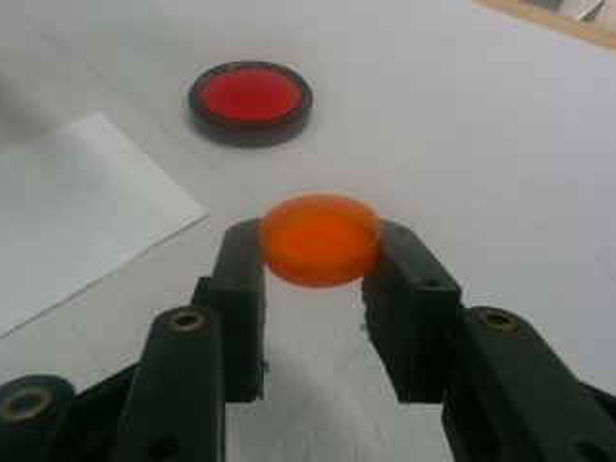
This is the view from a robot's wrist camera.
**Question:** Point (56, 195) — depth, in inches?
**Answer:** Depth: 7.3 inches.

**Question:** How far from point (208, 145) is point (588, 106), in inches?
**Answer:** Close to 9.1 inches.

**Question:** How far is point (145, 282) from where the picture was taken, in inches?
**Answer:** I'd estimate 6.3 inches.

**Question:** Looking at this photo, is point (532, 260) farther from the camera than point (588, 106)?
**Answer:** Nope.

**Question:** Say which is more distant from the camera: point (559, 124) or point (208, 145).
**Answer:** Point (559, 124).

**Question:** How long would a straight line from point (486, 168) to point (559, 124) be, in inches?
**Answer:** Best guess: 2.8 inches.

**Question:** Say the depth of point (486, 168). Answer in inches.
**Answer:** That's 8.7 inches.

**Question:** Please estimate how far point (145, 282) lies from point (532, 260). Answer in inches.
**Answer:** 6.3 inches

